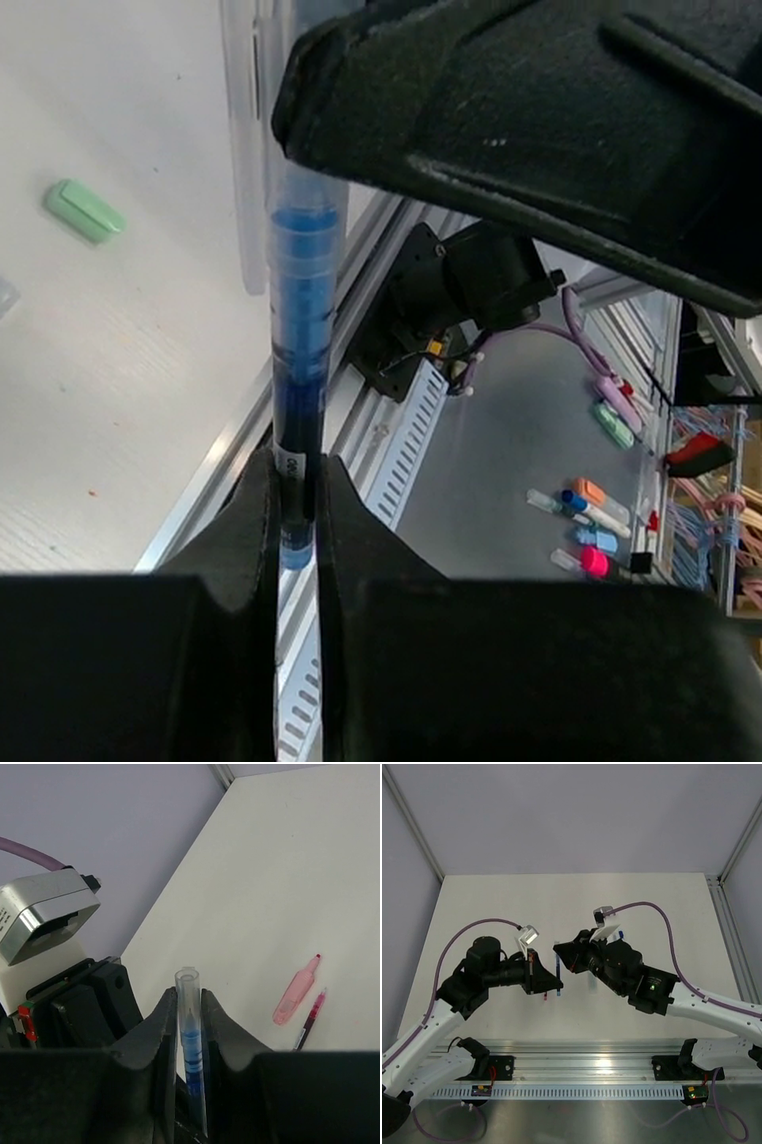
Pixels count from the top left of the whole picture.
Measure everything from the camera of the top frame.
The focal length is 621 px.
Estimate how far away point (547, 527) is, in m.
0.659
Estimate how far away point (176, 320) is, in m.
0.419
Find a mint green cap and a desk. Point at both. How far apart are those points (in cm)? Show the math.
Mint green cap: pixel (84, 213), depth ≈ 37.5 cm
Desk: pixel (42, 413), depth ≈ 34.6 cm
Offset in the image plane ≈ 12.1 cm
Depth offset = 37.5 − 34.6 = 2.9 cm
Total distance = √(offset in the image plane² + depth offset²) = √(12.1² + 2.9²) = 12.4 cm
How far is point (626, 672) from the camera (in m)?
0.033
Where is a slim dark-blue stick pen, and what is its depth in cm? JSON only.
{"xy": [304, 302], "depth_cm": 9.4}
